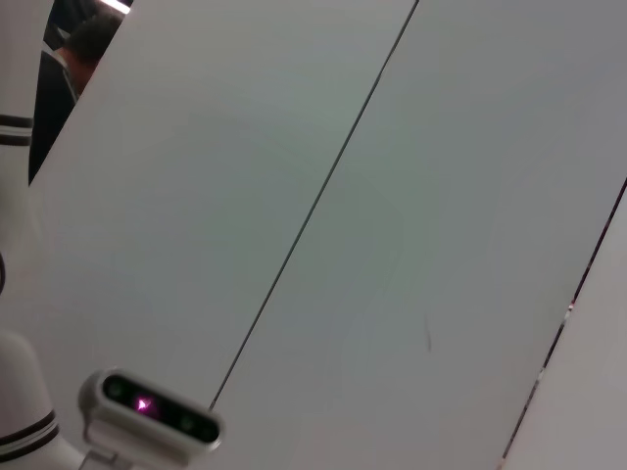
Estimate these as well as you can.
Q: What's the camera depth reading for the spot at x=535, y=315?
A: approximately 86.1 centimetres
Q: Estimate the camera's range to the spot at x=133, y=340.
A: approximately 85.1 centimetres
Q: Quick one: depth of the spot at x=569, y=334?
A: approximately 84.6 centimetres
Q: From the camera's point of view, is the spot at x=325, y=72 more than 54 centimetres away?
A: yep
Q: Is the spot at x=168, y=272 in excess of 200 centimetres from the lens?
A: nope
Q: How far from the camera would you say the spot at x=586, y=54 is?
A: approximately 88.7 centimetres
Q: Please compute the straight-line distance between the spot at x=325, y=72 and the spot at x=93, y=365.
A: approximately 54.1 centimetres
